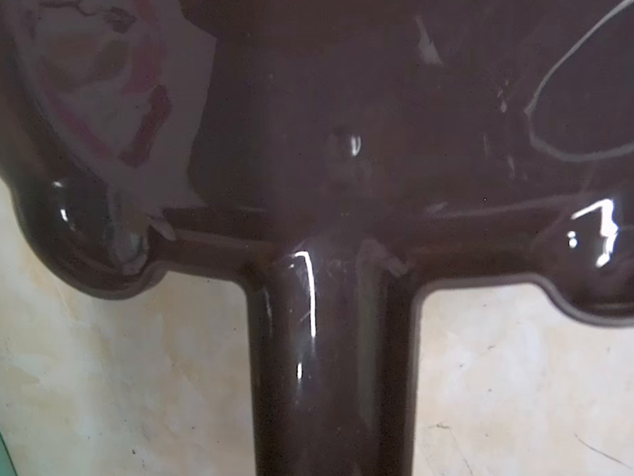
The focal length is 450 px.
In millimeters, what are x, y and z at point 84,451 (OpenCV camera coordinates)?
(-98, 84, 185)

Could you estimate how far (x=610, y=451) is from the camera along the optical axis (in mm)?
125

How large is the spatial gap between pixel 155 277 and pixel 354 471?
50 mm

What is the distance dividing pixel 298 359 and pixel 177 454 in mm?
122

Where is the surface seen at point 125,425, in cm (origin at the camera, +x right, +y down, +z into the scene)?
(-7.5, 6.9, 17.4)

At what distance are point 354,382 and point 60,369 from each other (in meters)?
0.146

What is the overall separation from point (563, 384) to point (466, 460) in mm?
38

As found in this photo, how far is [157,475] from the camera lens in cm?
17.7

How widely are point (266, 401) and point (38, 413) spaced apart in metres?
0.156

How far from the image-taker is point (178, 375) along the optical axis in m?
0.159

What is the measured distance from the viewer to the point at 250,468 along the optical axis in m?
0.163

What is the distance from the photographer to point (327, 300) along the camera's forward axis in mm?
77

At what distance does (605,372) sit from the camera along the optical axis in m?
0.120

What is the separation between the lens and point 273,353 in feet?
0.255

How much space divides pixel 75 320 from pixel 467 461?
14.3 cm

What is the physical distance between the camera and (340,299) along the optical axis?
0.251ft

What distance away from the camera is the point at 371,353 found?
0.250ft

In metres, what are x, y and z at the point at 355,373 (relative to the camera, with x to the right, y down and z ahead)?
(0.007, 0.022, 0.076)
